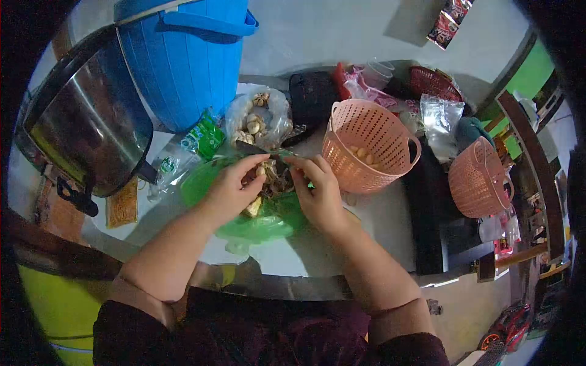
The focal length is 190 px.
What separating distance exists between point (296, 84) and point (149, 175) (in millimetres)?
430

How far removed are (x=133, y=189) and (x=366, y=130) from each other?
0.548 m

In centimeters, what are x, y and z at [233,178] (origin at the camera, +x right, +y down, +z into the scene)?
(-9.1, -2.1, 26.7)

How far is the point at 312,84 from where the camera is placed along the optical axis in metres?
0.450

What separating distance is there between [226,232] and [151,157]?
0.263 metres

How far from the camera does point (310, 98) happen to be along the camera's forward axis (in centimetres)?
44.5

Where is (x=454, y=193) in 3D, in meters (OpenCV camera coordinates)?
(0.365, 0.004, 0.315)

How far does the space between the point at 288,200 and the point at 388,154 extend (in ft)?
0.843

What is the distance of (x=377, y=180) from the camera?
29.6 cm

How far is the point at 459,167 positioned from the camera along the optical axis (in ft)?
0.975

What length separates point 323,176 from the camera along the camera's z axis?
27.5 centimetres

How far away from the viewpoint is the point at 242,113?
1.246 ft

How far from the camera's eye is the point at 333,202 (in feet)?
0.897

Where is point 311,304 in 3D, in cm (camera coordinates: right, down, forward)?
(2.8, 19.6, 28.5)

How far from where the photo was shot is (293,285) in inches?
11.95

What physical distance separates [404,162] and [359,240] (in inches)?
7.61

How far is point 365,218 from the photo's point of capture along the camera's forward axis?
1.266 feet
